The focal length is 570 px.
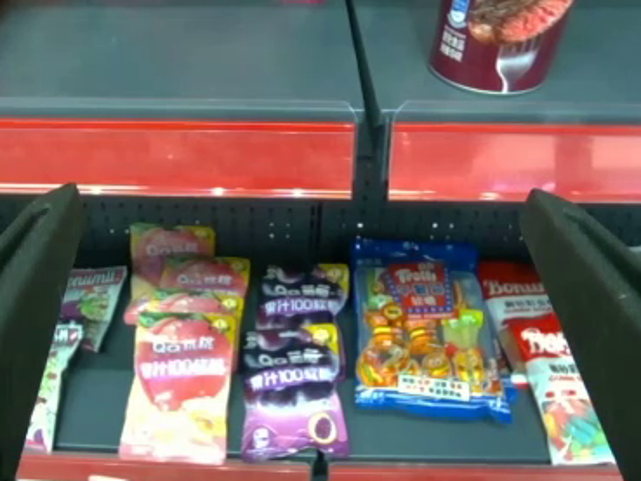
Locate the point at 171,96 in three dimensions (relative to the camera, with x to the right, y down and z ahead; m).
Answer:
(-0.081, -0.077, 0.302)

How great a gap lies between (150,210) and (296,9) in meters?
0.402

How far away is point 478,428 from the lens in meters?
0.623

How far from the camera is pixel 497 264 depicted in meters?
0.764

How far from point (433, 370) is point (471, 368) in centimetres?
4.2

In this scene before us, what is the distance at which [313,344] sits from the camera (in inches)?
26.03

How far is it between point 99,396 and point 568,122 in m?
0.527

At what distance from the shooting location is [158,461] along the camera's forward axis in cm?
57.0

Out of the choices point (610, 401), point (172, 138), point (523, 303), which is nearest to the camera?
point (610, 401)

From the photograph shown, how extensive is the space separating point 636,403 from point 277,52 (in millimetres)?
302

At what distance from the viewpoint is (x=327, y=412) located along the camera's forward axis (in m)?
0.605

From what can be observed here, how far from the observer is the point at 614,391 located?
0.338ft

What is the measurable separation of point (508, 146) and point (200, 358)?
1.378 feet

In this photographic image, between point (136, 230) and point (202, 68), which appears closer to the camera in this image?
point (202, 68)

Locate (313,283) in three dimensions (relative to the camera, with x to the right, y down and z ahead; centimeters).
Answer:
(-1.1, 5.4, 71.4)

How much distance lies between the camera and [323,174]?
0.305 meters

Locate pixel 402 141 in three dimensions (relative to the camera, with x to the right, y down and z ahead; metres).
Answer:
(0.041, -0.051, 0.304)

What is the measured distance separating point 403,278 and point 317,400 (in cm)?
18.7

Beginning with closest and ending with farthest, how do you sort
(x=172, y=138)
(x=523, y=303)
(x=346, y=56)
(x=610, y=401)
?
(x=610, y=401) < (x=172, y=138) < (x=346, y=56) < (x=523, y=303)

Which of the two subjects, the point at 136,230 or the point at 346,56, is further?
the point at 136,230

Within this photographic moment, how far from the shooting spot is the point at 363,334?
25.84 inches

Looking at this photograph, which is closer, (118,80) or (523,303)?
(118,80)

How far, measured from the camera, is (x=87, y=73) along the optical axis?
319 mm
